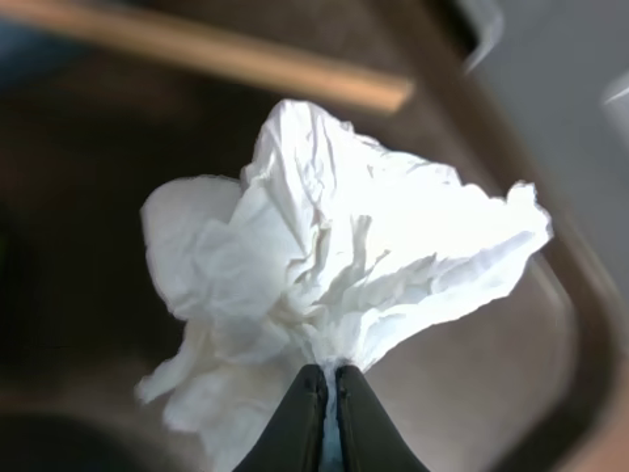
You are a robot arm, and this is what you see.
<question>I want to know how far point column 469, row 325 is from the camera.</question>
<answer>0.181 m</answer>
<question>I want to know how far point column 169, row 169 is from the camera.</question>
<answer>0.164 m</answer>
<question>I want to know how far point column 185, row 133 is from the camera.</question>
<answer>0.166 m</answer>
